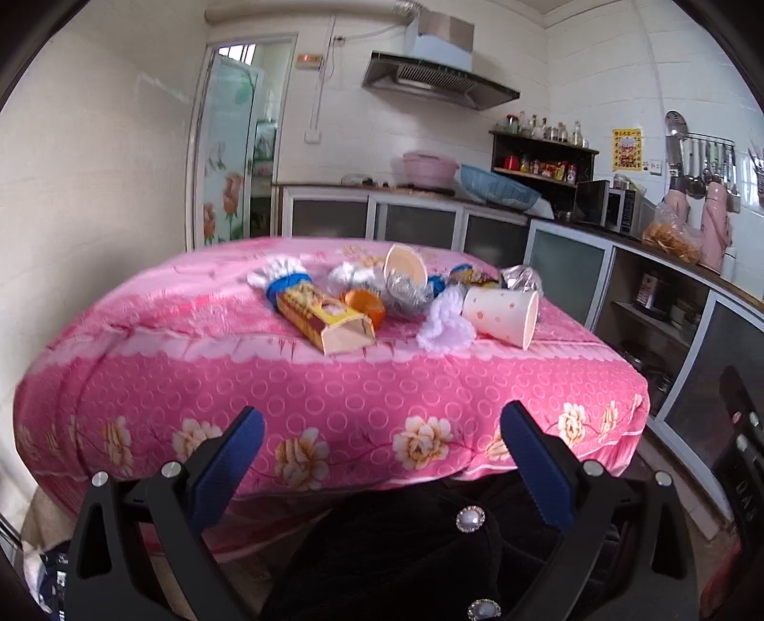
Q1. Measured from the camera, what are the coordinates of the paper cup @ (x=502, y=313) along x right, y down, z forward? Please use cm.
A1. (13.8, -1.3, 31.5)

